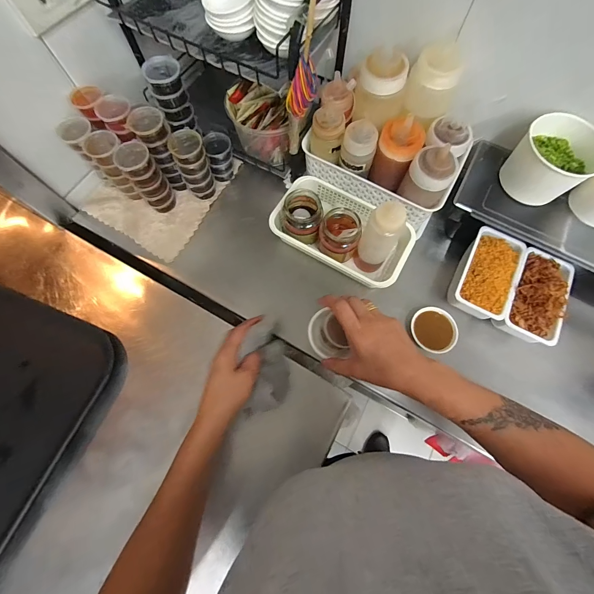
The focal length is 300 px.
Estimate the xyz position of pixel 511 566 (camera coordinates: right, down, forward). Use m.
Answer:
(0.130, 0.161, 0.186)

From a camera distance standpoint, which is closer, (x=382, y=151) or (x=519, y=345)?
(x=382, y=151)

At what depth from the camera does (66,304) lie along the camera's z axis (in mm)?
517

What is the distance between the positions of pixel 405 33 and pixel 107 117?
0.47 metres

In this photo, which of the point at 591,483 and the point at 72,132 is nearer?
the point at 591,483

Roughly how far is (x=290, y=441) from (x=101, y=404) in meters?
0.29

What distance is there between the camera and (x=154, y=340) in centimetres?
49.2

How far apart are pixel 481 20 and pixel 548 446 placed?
1.665 feet

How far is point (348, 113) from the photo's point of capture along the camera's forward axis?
43.8 centimetres

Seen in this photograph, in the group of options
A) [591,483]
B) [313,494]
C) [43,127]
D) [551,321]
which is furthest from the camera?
[43,127]

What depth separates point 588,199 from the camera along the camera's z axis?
1.369ft

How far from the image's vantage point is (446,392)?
0.32m

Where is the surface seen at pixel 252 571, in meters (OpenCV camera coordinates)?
(-0.029, 0.182, 0.213)

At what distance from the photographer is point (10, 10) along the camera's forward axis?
1.189ft

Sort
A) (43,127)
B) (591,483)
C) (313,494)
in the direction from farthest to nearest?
(43,127)
(591,483)
(313,494)

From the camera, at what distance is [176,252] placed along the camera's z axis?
53.2cm

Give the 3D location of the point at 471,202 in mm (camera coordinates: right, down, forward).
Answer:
(276, -151, 454)

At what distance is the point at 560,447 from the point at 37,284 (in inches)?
29.52

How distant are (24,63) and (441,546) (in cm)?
69.9

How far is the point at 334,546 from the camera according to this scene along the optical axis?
20.7 centimetres

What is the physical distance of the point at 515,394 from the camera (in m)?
0.48

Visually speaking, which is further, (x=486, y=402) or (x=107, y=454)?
(x=107, y=454)

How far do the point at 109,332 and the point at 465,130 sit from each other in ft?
2.03
